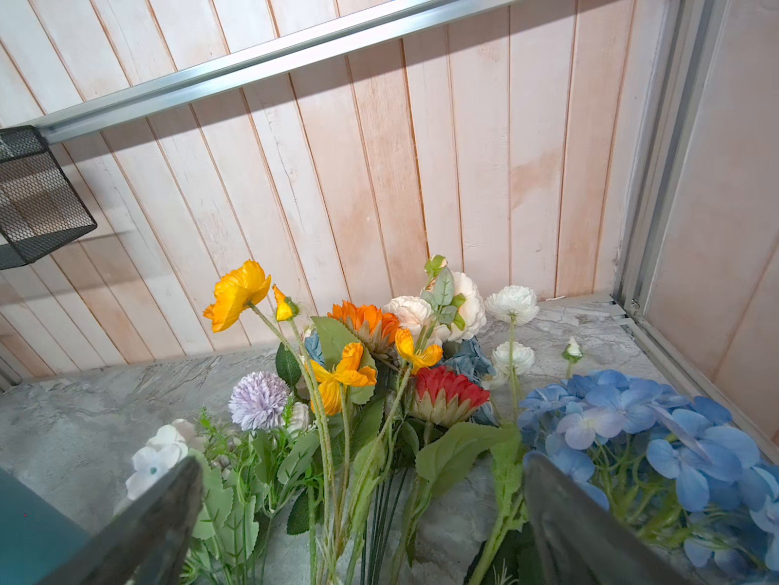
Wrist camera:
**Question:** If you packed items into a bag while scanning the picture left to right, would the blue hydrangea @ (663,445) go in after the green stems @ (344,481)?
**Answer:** yes

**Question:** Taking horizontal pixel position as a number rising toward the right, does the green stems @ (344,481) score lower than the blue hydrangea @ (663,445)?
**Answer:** yes

